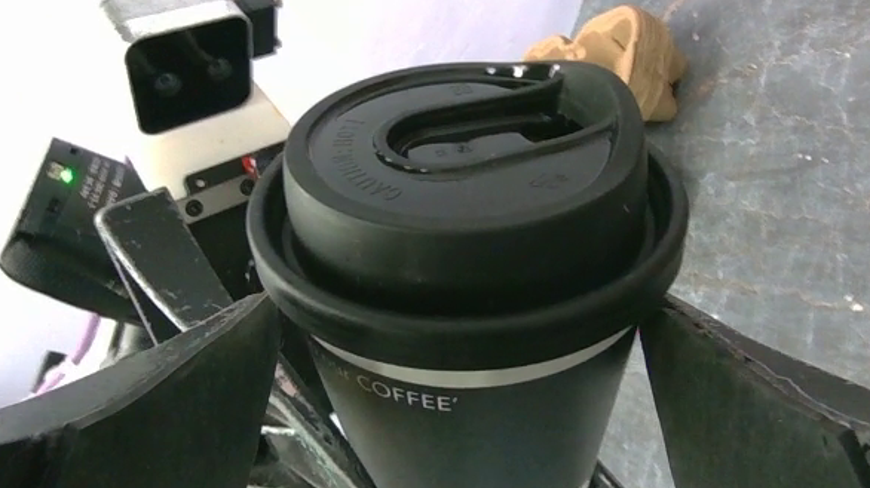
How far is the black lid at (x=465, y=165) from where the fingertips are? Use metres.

0.048

